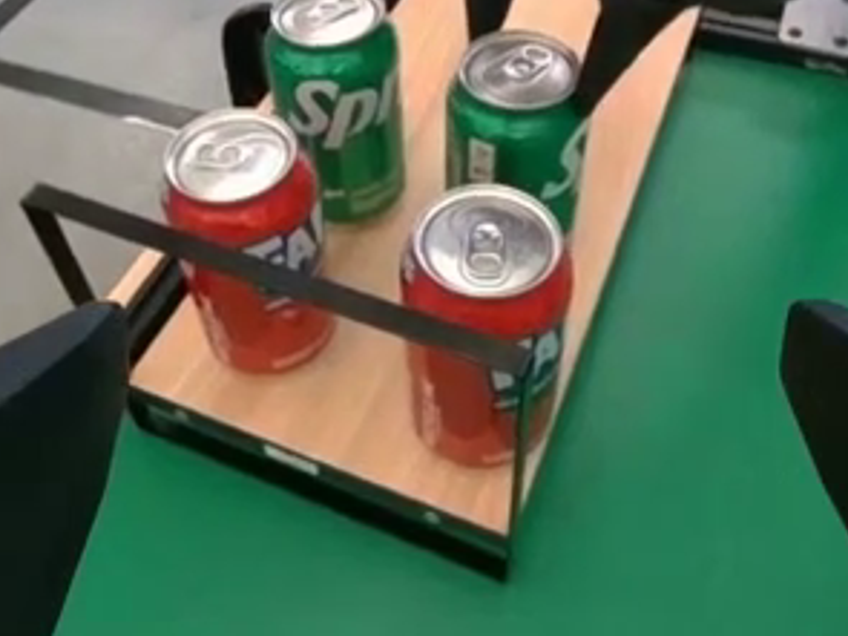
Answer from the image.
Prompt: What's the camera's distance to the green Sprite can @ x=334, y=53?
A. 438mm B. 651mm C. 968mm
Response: A.

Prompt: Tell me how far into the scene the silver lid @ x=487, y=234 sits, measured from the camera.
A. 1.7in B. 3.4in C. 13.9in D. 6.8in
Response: C.

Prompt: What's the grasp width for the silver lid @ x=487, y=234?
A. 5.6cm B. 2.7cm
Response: A.

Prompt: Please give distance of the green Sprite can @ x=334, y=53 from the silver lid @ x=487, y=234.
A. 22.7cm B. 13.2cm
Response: B.

